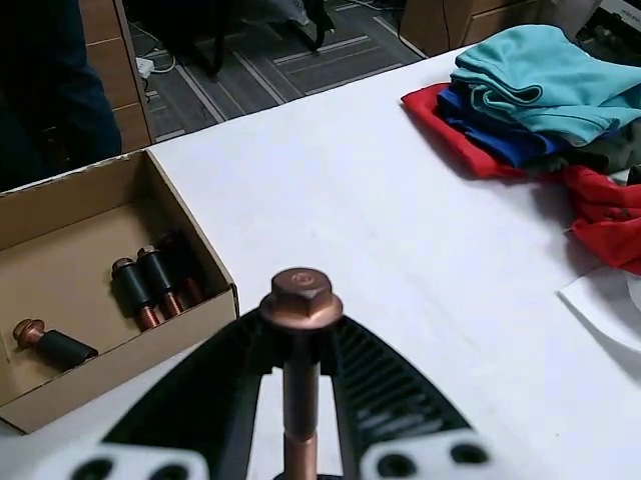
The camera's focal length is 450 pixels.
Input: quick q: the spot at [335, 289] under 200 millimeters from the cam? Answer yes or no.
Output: no
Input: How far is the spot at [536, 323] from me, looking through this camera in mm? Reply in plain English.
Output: From the viewpoint of this photo, the spot at [536, 323] is 361 millimeters away.
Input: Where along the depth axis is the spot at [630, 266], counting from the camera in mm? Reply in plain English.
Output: Measured from the camera, the spot at [630, 266] is 362 millimeters away.
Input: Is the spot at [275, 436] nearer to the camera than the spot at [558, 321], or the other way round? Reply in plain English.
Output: For the spot at [558, 321] versus the spot at [275, 436], closer to the camera is the spot at [275, 436].
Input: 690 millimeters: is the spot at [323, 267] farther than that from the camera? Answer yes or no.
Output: no
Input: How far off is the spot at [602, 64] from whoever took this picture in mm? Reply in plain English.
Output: The distance from the camera to the spot at [602, 64] comes out to 472 millimeters.
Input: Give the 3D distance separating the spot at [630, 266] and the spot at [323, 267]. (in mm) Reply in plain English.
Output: distance from the spot at [630, 266] to the spot at [323, 267] is roughly 246 millimeters
